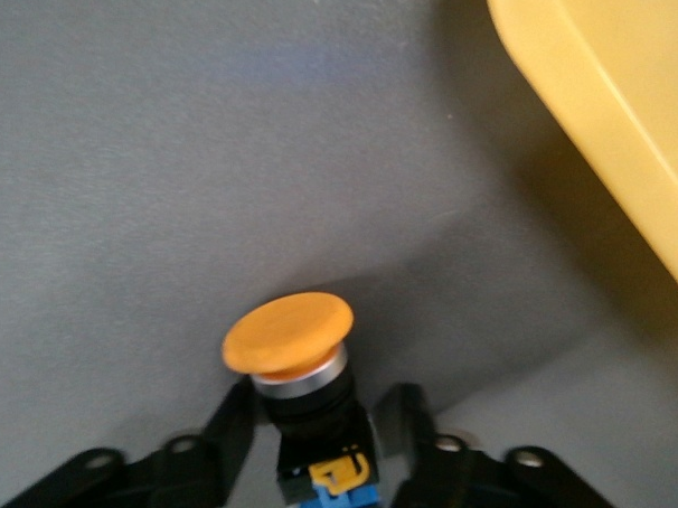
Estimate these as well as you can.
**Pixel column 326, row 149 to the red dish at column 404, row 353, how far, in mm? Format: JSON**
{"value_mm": null}

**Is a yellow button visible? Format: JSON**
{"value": true}

